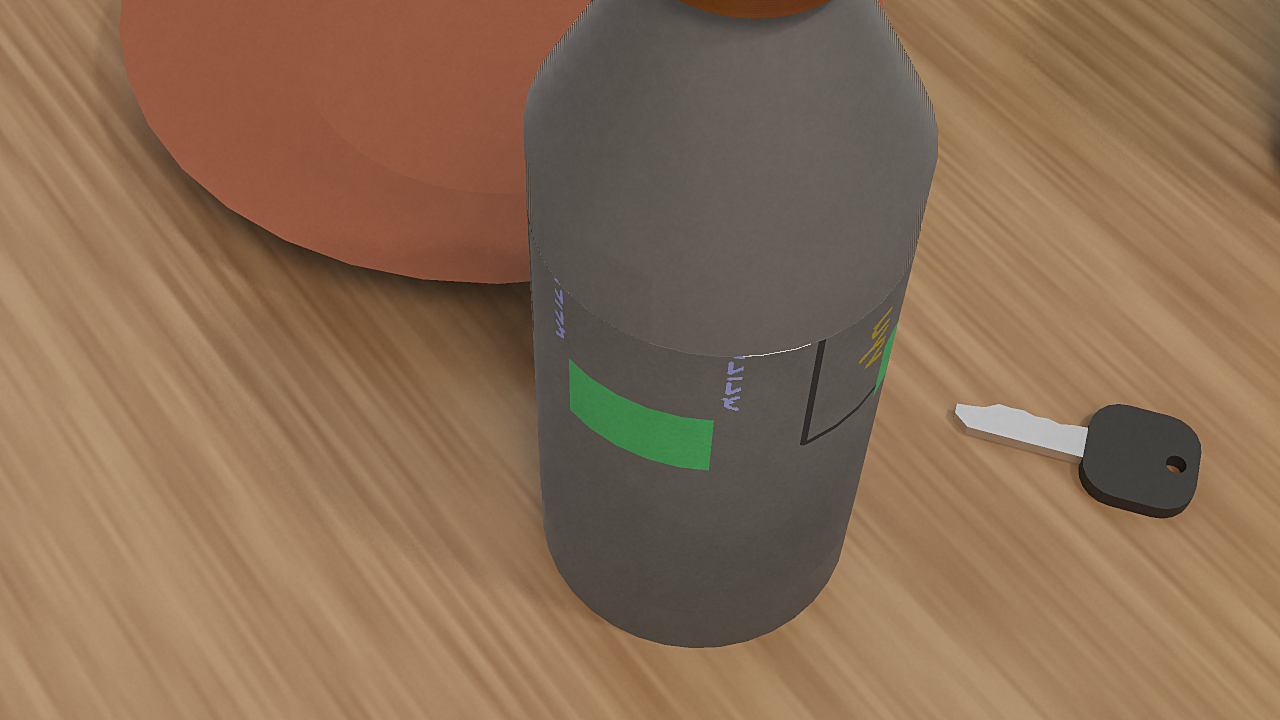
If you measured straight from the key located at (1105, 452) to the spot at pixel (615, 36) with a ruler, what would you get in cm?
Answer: 16.1 cm.
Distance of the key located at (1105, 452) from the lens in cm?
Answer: 33.5 cm.
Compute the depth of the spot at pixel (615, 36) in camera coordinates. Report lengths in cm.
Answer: 21.9 cm.
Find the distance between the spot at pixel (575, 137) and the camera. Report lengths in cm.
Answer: 22.7 cm.
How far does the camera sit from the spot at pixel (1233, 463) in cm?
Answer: 33.9 cm.
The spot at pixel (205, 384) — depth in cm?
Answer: 34.5 cm.
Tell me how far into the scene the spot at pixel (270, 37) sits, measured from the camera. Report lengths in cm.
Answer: 39.1 cm.
